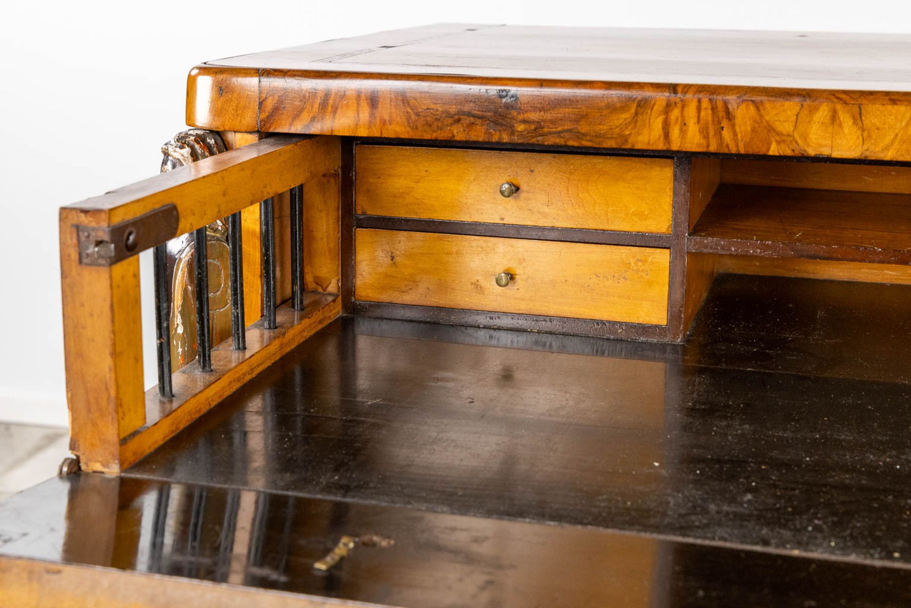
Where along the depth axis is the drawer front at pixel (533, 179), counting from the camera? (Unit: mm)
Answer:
1064 millimetres
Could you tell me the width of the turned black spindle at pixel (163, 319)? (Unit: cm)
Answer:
0.7 centimetres
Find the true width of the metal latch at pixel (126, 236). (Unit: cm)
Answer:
1.9 centimetres
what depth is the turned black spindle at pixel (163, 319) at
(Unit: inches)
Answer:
34.4 inches
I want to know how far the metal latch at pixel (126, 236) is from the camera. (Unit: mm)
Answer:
827 millimetres
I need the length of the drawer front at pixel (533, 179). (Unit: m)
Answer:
0.212 metres
